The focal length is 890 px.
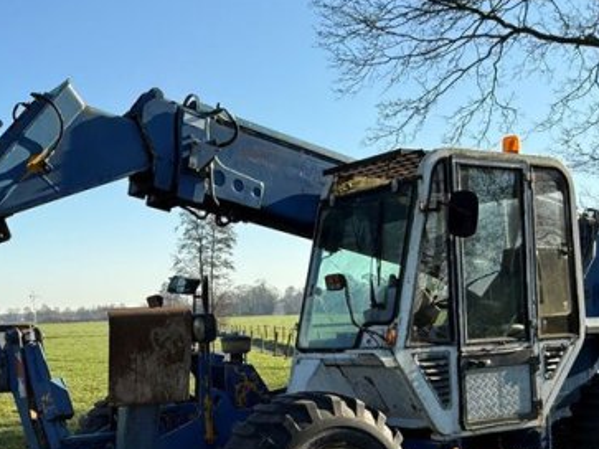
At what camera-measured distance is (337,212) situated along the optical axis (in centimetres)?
645

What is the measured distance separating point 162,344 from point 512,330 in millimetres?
2535

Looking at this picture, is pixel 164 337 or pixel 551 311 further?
pixel 551 311

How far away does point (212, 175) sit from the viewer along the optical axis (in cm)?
594

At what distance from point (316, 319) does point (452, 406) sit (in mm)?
1144

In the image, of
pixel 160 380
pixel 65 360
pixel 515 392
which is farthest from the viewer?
pixel 65 360

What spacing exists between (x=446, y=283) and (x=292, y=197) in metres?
1.27

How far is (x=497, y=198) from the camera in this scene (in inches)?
253

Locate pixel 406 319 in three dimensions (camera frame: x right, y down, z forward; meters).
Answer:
(0.68, 0.61, 5.75)

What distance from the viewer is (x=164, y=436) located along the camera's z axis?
17.5ft

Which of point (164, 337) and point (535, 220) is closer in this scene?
point (164, 337)

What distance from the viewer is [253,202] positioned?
20.3 ft

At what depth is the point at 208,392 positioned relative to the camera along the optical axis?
5620 mm

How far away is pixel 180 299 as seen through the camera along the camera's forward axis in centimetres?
598

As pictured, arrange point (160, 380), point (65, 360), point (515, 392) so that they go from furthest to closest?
point (65, 360)
point (515, 392)
point (160, 380)

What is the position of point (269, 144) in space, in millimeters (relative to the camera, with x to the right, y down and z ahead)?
(-217, -556, 6393)

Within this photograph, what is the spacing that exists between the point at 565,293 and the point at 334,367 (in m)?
1.88

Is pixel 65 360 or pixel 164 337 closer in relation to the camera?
pixel 164 337

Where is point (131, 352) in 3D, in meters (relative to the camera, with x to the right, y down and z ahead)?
(-0.99, 0.75, 5.15)

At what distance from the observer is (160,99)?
5.78m

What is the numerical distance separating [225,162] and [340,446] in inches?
82.4

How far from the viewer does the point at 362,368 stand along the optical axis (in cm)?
595

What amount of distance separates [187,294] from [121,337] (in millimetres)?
894
